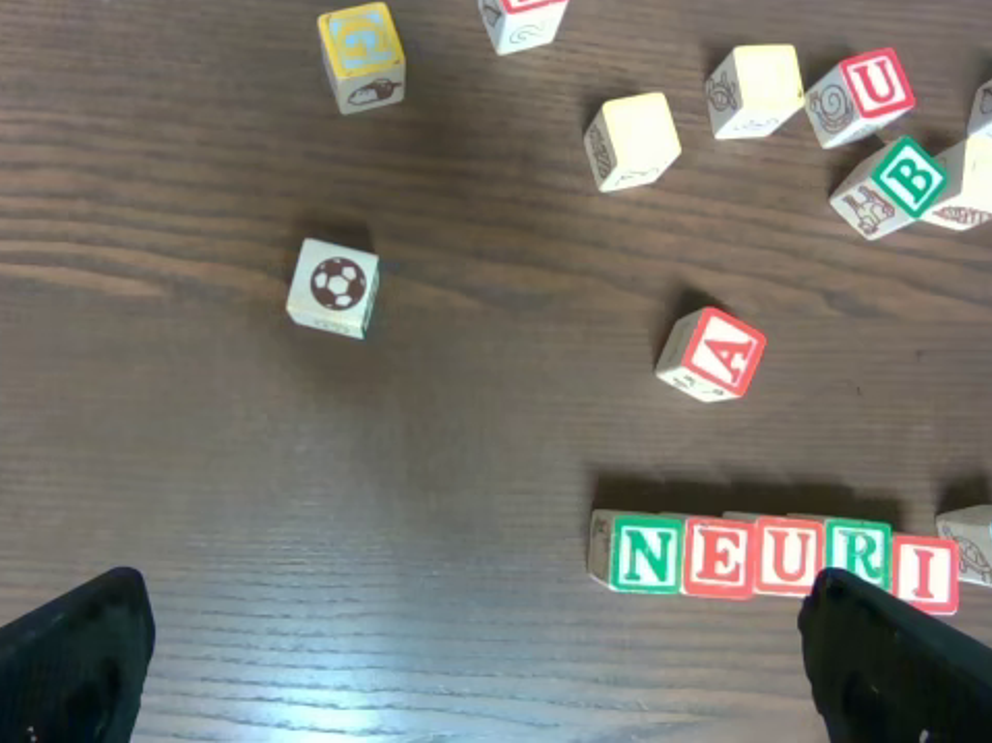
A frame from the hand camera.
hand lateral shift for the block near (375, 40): Left by 3.9 centimetres
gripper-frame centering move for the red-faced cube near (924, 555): Right by 18.9 centimetres / down by 11.9 centimetres
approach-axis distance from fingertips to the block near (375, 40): 24.0 centimetres
